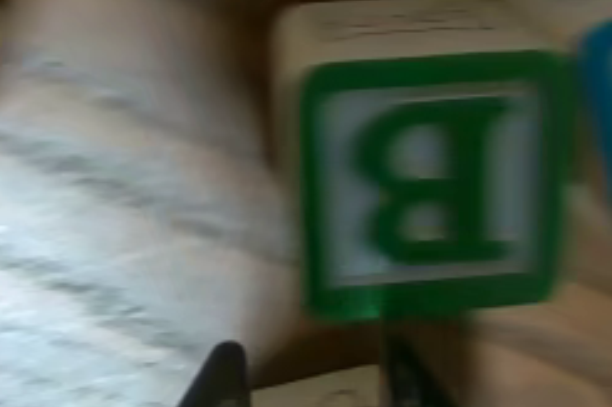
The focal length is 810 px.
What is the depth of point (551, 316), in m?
0.127
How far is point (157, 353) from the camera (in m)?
0.125
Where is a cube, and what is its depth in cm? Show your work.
Pixel: (424, 88)
Edge pixels: (285, 165), (566, 146)
Size in the image = √((566 - 285)² + (165 - 146)²) = 282 px
Physical size ≈ 3.0 cm
Distance from the camera = focal length · physical size / size in the image = 810 · 3.0 / 282 = 8.6 cm
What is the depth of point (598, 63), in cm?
8.3
